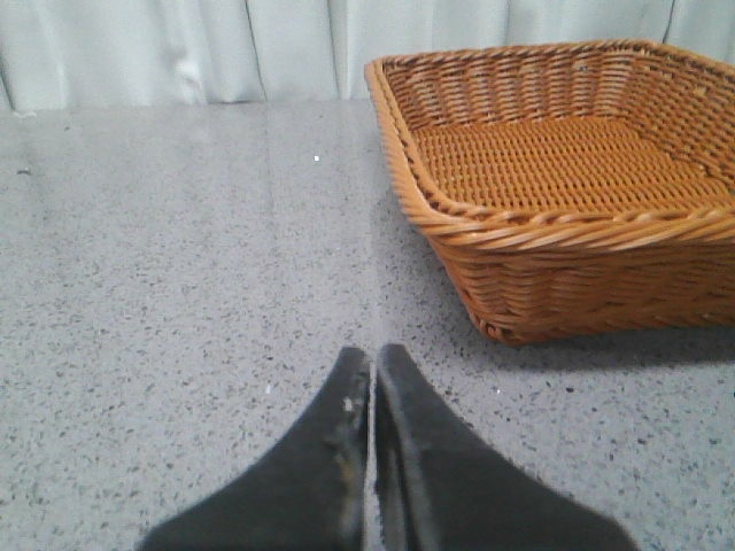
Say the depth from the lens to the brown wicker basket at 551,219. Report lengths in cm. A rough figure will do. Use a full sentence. From the lens, the brown wicker basket at 551,219 is about 18 cm away.
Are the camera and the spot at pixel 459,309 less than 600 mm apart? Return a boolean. True
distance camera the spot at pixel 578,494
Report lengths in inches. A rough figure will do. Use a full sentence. The estimated depth of the spot at pixel 578,494 from the camera is 7 in.
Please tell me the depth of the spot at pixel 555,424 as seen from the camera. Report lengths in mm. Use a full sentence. The range from the camera to the spot at pixel 555,424 is 197 mm.
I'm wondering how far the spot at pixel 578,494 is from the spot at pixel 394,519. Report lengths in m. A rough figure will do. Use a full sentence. Taking depth into account, the spot at pixel 394,519 and the spot at pixel 578,494 are 0.12 m apart.
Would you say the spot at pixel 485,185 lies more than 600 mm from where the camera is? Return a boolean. False
